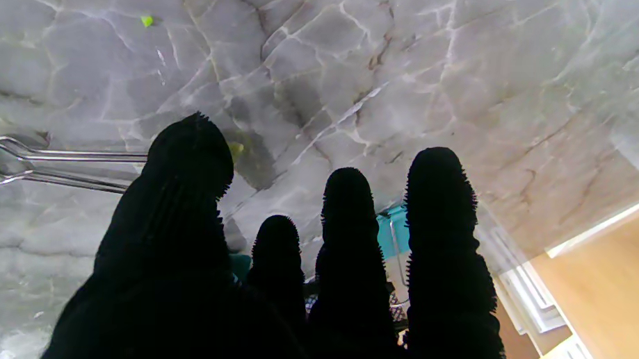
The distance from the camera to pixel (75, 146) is one hundred twenty millimetres.
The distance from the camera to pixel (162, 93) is one hundred fifteen millimetres.
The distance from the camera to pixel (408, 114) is one hundred sixty-nine millimetres.
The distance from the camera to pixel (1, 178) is one hundred nineteen millimetres.
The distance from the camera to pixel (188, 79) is one hundred fifteen millimetres.
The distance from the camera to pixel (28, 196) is one hundred thirty-one millimetres.
